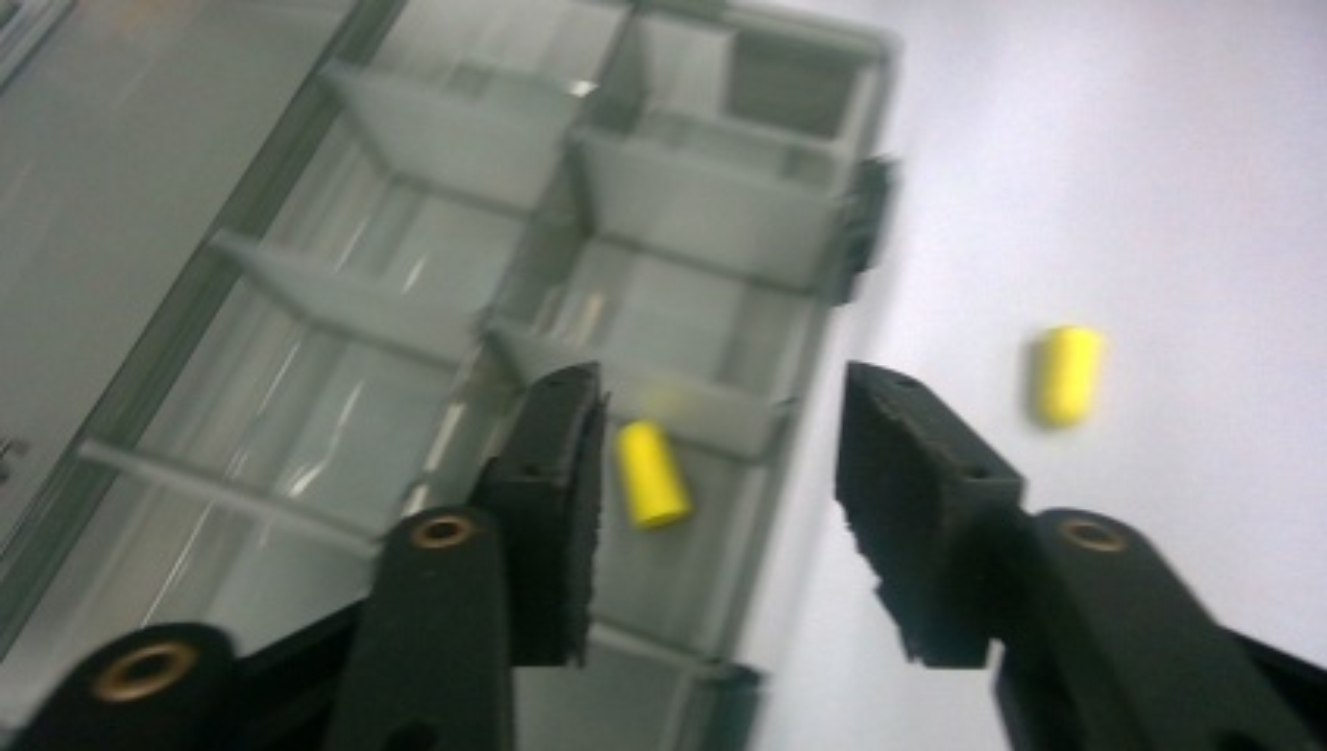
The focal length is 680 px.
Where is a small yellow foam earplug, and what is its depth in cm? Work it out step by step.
Pixel: (655, 492)
Endpoints: (632, 423), (665, 524)
Apparent size = √((665 − 632)² + (524 − 423)²) = 106 px
Actual size ≈ 2.4 cm
Distance = focal length × actual size ÷ apparent size = 680 × 2.4 ÷ 106 = 15.4 cm
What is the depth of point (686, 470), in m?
0.163
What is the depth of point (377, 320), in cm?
15.6
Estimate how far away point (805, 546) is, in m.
0.159
